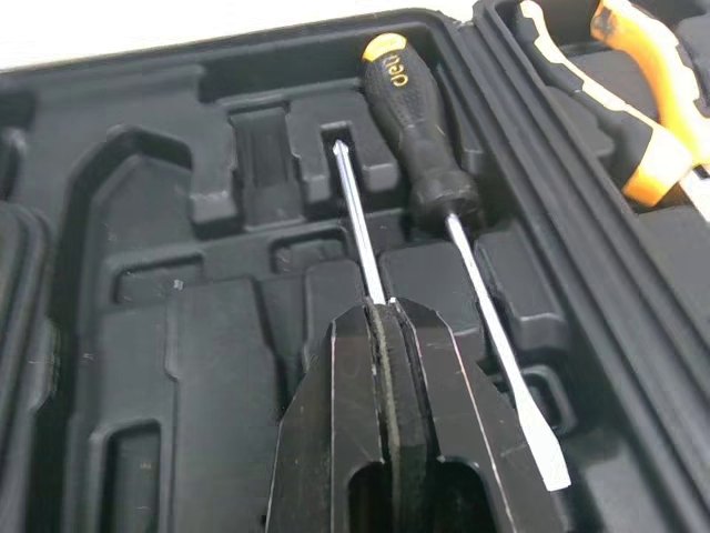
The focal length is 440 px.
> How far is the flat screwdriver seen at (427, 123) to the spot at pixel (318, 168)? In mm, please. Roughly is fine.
37 millimetres.
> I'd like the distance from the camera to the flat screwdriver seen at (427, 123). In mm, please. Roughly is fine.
137 millimetres.
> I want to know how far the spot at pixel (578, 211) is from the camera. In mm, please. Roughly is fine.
114 millimetres.
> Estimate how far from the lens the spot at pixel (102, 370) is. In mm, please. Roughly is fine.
114 millimetres.
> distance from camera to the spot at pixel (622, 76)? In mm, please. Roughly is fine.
152 millimetres.
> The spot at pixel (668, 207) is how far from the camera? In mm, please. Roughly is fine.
126 millimetres.
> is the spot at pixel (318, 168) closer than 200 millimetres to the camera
Yes.
